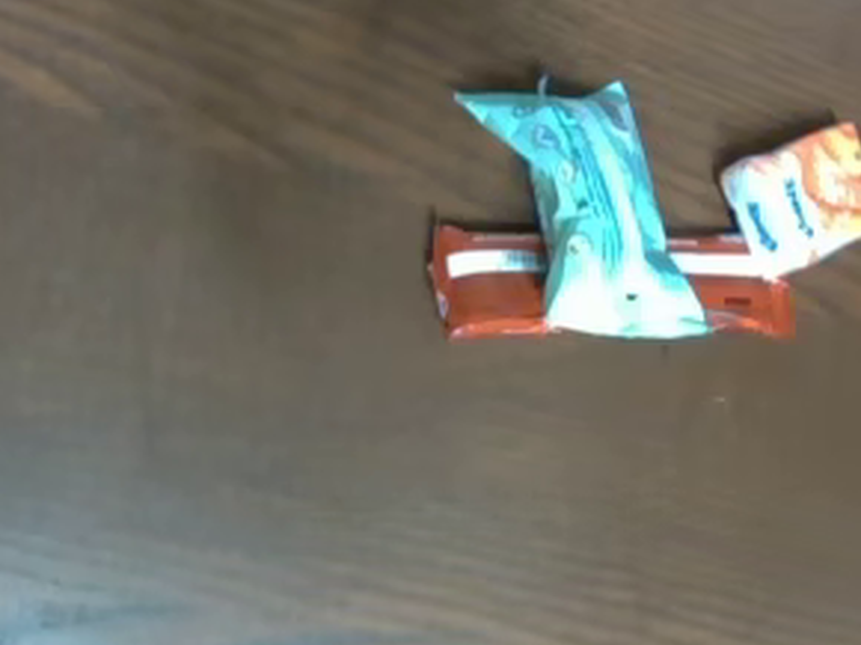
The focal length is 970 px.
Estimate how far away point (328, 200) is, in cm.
40.0
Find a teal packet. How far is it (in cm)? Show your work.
Position in the image: (621, 292)
Endpoints: (540, 89), (627, 336)
Size in pixels = √((627 - 540)² + (336 - 89)²) = 262 px
Actual size ≈ 10.7 cm
Depth = focal length · actual size / size in pixels = 970 · 10.7 / 262 = 39.6 cm
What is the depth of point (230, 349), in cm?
38.9
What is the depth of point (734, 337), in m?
0.46
